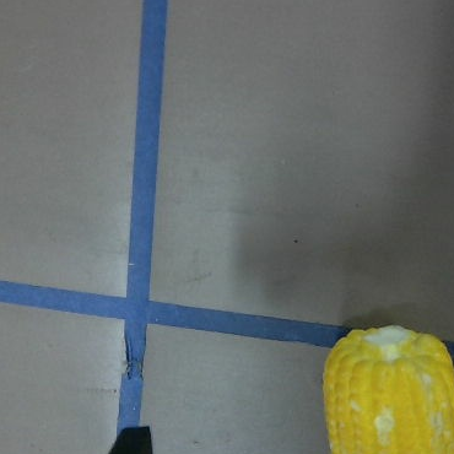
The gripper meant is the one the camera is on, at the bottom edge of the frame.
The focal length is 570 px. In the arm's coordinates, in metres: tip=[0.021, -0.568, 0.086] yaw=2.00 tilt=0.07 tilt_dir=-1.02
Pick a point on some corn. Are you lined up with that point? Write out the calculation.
Corn: pixel (389, 379)
Where the gripper would land: (320, 370)
Offset right in the image ≈ 0.024 m
Offset up in the image ≈ 0.003 m
Image right, in the arm's axes = (cos(yaw), sin(yaw)) = (cos(2.00), sin(2.00)) = (-0.416, 0.909)
Image up, in the arm's axes = (-sin(yaw), cos(yaw)) = (-0.909, -0.416)
Move = offset right · image right + offset up · image up = 0.024 · (-0.416, 0.909) + 0.003 · (-0.909, -0.416) = (-0.013, 0.021) m
New position = tip + move = (0.021, -0.568) + (-0.013, 0.021) = (0.008, -0.547) m
Length of the move = √((-0.013)² + 0.021²) = 0.025 m
Lined up (within 0.02 m)? 0.025 ≥ 0.02, so no
